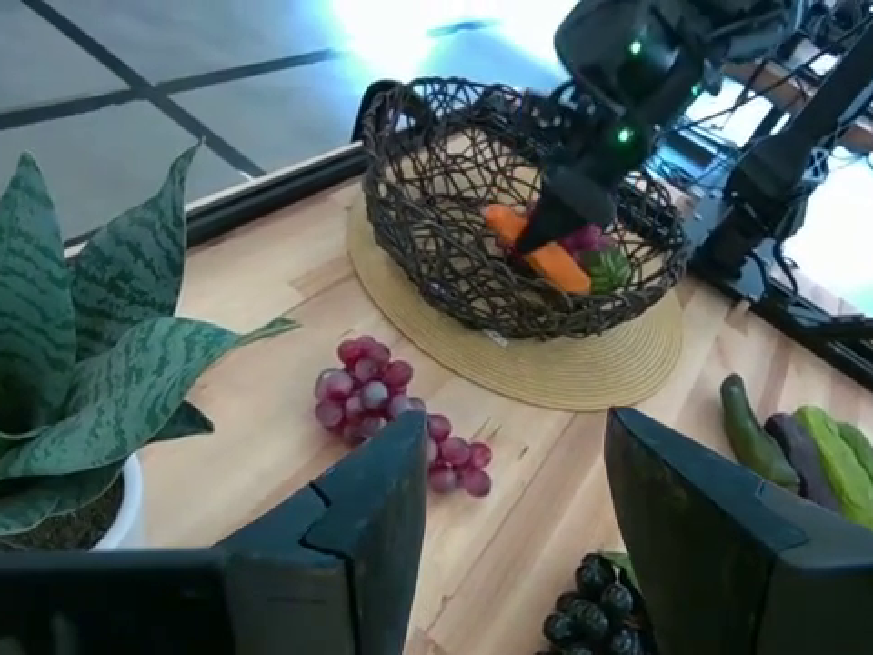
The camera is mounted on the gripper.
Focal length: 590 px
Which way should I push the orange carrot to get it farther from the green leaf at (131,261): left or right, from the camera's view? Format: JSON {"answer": "right"}
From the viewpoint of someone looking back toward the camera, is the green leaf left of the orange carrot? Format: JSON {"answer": "no"}
